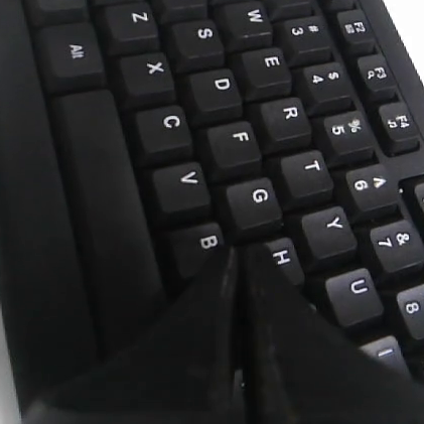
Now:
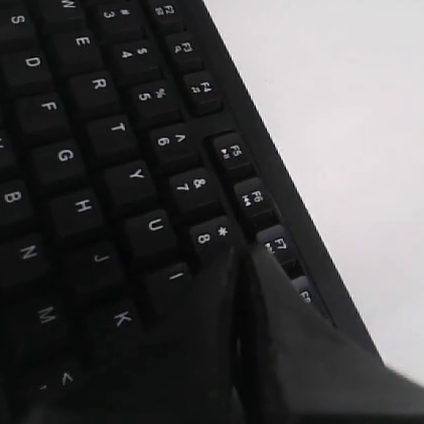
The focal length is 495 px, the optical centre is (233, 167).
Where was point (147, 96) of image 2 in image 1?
[341, 129]
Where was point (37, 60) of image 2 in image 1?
[227, 83]
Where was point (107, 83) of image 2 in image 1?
[298, 112]
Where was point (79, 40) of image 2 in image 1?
[268, 61]
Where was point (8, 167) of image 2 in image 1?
[203, 207]
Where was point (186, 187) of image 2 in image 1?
[389, 243]
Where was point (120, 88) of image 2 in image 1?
[310, 117]
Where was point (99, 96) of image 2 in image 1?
[290, 127]
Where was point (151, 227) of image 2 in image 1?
[354, 289]
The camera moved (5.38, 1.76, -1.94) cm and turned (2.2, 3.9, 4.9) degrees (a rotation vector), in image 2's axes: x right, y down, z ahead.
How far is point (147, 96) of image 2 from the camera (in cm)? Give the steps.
Same point in image 1: (341, 129)
Lens distortion: small
Corrected for the turn = (341, 129) rotated by (-2.2, -3.9, -4.9) degrees = (303, 141)
Shift in x = 303 - 147 = 156 px
Pixels from centre = 303 - 233 = 70 px
Depth = (focal length × move right - pixels from centre × move ahead) / shift = (495 × 5.38 - 70 × (-1.94)) / 156 = (2663.1 - (-135.8)) / 156 = 2798.9 / 156 = 17.9 cm
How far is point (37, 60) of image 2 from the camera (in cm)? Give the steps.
Same point in image 1: (227, 83)
Lens distortion: small
Corrected for the turn = (227, 83) rotated by (-2.2, -3.9, -4.9) degrees = (187, 104)
Shift in x = 187 - 37 = 150 px
Pixels from centre = 187 - 233 = -46 px
Depth = (focal length × move right - pixels from centre × move ahead) / shift = (495 × 5.38 - (-46) × (-1.94)) / 150 = (2663.1 - 89.24) / 150 = 2573.86 / 150 = 17.2 cm
